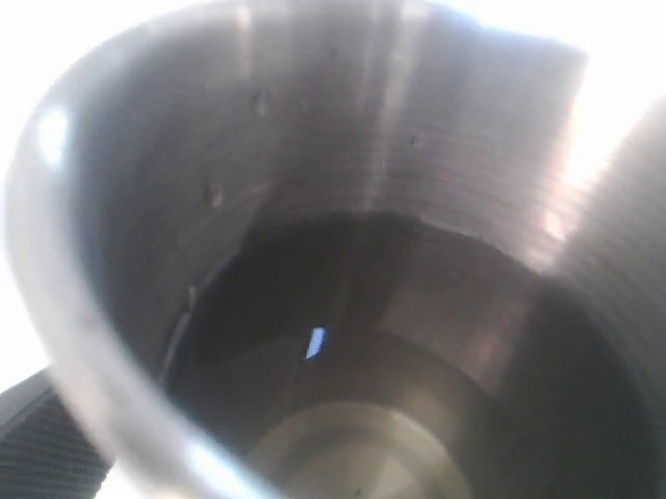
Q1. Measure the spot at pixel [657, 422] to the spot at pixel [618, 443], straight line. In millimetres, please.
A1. Around 12 mm.

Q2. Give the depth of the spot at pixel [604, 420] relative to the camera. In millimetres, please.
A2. Looks like 96 mm.

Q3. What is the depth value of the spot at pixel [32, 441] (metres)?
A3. I'd say 0.081 m.

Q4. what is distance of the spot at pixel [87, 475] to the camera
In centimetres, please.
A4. Approximately 9.9 cm.

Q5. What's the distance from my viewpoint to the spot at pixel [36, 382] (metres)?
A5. It's 0.091 m away.

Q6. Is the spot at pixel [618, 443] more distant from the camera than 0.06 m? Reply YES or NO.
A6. YES.

